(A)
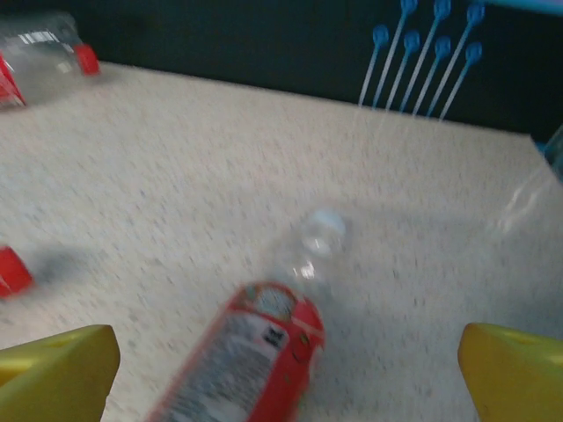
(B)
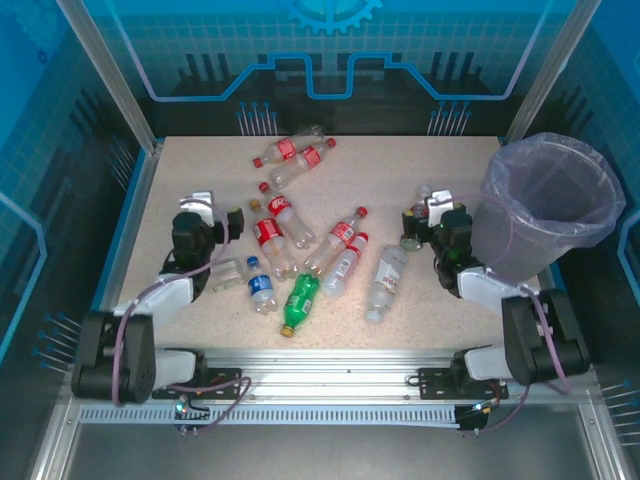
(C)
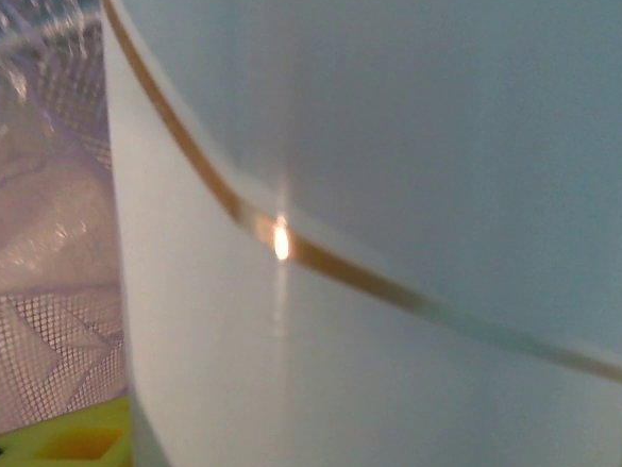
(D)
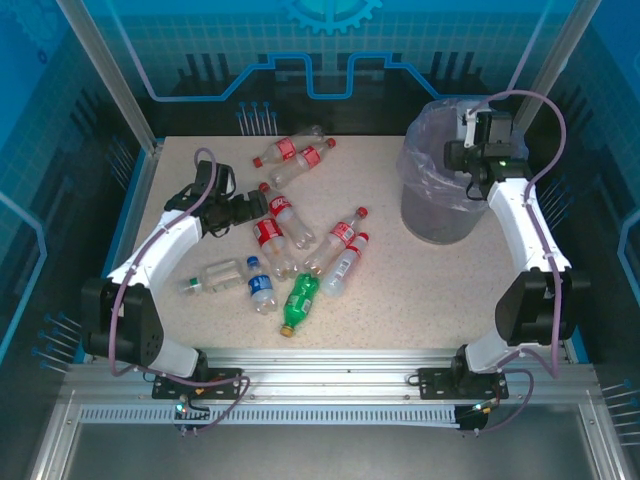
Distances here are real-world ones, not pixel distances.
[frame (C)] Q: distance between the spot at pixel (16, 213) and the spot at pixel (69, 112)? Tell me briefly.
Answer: Best guess: 3.3 centimetres.
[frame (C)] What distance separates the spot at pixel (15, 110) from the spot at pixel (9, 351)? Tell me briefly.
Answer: Around 10.0 centimetres.
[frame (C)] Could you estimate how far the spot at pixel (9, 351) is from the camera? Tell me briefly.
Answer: Approximately 15.7 centimetres.
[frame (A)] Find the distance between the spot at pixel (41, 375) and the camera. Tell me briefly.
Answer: Somewhere near 6.6 centimetres.
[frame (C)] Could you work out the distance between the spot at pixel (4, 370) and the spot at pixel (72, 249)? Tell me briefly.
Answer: About 5.9 centimetres.
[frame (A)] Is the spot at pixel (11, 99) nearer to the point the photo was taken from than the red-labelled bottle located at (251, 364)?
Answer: No.
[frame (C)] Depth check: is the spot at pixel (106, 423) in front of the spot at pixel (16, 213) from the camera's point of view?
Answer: Yes.
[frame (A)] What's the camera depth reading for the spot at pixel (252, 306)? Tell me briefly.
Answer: It's about 17.6 centimetres away.
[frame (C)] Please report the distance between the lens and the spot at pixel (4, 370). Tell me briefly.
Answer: 15.8 centimetres or so.
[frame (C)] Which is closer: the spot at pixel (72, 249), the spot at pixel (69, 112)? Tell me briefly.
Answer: Closer: the spot at pixel (69, 112)
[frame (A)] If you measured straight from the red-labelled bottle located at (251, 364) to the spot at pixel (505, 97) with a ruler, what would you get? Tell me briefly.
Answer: About 45.3 centimetres.
